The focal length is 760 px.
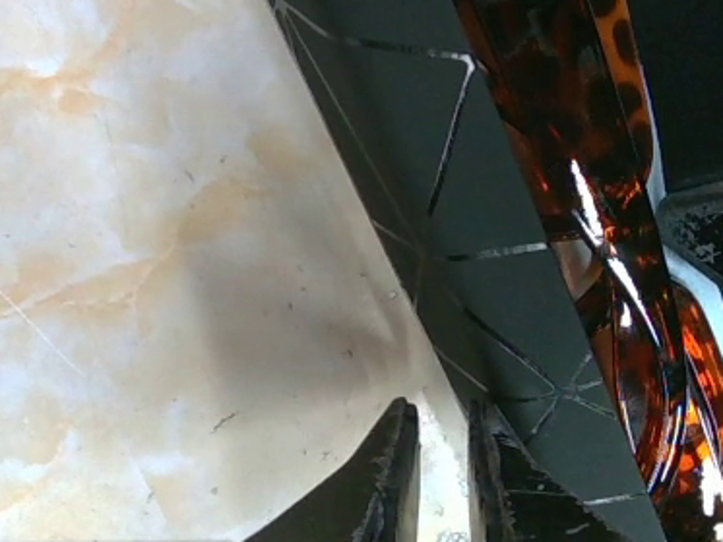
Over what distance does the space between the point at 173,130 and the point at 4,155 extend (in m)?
0.026

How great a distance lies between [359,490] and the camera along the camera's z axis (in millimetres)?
97

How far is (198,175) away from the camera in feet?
0.453

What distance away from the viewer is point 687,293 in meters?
0.158

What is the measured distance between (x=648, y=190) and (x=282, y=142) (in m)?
0.072

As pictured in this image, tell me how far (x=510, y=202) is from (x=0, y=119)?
0.082 m

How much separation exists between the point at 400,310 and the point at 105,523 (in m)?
0.069

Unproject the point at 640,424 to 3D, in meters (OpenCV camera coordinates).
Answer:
(0.058, 0.032, 0.152)

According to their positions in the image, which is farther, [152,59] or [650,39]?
[650,39]

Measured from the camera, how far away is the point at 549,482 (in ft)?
0.325

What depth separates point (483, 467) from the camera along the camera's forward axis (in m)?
0.109

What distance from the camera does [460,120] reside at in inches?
4.66

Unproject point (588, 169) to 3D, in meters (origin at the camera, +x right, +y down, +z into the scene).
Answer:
(0.044, -0.020, 0.144)

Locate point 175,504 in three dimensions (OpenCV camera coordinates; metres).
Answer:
(-0.035, 0.044, 0.145)

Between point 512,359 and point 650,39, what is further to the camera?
point 650,39

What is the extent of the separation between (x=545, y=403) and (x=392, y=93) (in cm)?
6.1

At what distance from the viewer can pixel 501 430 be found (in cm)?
12.7

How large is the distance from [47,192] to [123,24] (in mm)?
30

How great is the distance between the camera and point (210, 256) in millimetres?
141

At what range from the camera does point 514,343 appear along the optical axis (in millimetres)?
131

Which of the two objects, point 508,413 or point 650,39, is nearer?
point 508,413
